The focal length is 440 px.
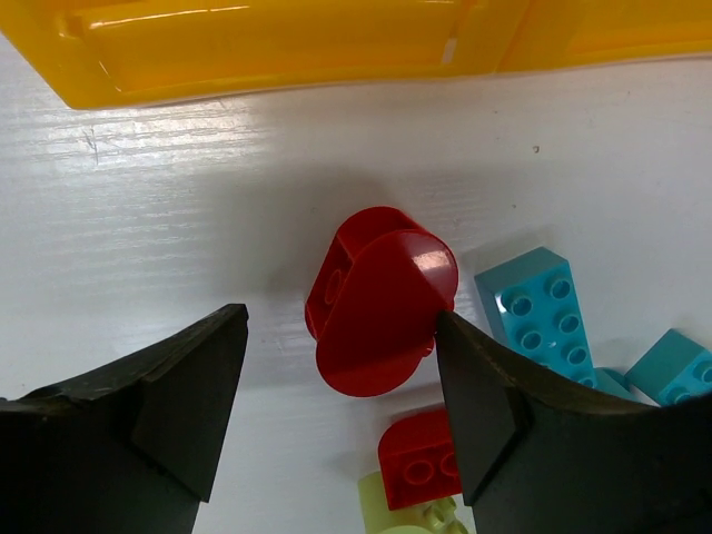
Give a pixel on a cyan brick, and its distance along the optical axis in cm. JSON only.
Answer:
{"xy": [536, 313], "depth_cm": 16.8}

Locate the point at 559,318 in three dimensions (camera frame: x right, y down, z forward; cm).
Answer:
(7.8, 1.8, 16.8)

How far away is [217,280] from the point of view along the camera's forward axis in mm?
167

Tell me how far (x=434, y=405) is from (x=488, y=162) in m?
0.109

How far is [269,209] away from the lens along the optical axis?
160 millimetres

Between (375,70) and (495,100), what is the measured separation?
5.8 cm

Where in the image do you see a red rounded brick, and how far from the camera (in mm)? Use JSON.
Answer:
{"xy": [378, 294], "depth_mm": 136}

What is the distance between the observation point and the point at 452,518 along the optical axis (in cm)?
19.8

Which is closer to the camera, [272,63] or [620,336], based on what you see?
[272,63]

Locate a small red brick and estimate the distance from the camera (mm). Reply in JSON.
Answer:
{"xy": [422, 458], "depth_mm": 181}

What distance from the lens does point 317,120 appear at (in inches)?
6.00

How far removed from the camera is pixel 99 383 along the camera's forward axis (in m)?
0.080

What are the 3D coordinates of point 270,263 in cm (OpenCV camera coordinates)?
(-3.2, -0.3, 16.7)

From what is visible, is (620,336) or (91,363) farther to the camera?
(620,336)

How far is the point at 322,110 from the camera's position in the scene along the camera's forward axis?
152 mm

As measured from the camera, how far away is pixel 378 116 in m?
0.155

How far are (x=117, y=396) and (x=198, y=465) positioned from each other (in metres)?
0.045

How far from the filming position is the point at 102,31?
0.320ft

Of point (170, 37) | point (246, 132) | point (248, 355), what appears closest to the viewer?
point (170, 37)

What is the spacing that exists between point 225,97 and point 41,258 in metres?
0.088
